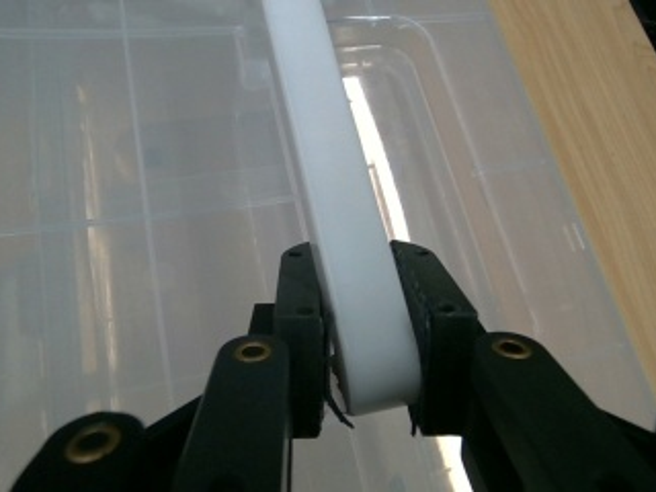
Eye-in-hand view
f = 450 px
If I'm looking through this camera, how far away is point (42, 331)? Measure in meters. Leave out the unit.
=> 0.264
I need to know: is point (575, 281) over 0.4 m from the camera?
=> No.
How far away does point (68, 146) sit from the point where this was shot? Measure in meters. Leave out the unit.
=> 0.303
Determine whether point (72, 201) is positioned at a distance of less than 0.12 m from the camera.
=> No.
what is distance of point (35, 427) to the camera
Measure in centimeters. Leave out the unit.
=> 24.7
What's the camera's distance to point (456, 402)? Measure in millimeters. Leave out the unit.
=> 81
